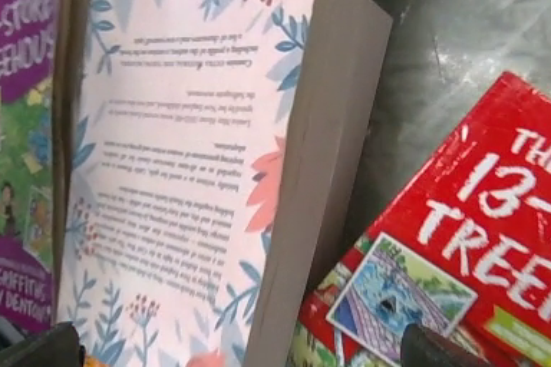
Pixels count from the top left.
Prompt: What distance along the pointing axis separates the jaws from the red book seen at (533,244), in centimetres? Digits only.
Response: 3.9

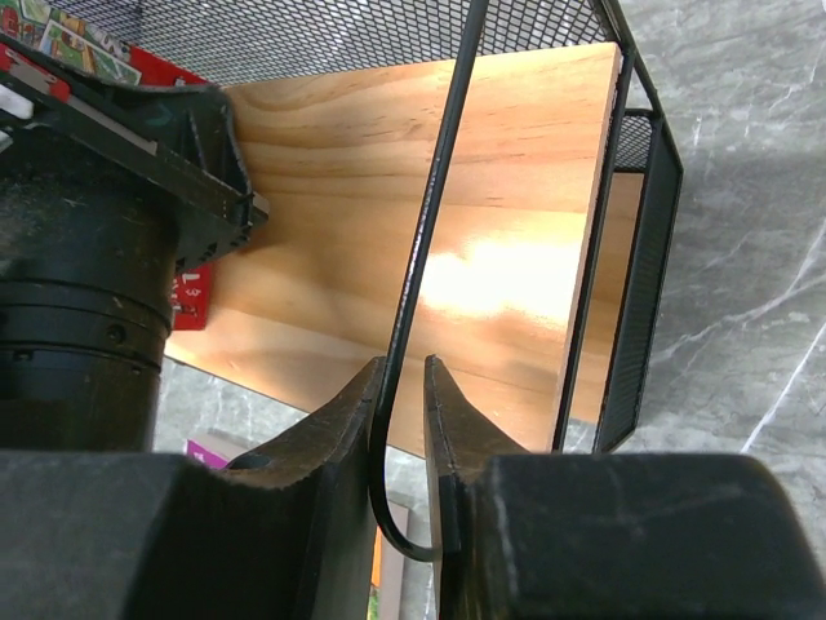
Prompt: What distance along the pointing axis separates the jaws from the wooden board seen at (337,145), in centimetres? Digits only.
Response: 11.4

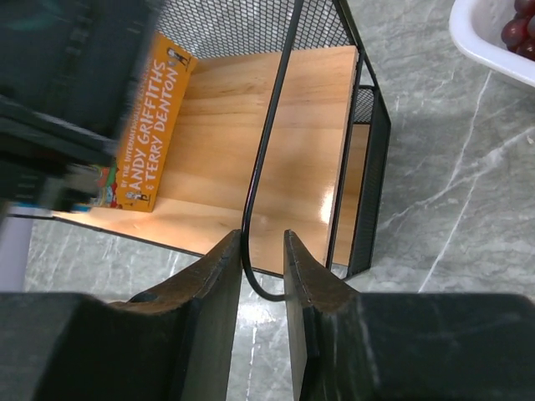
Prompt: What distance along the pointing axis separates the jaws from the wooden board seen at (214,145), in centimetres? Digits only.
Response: 10.5

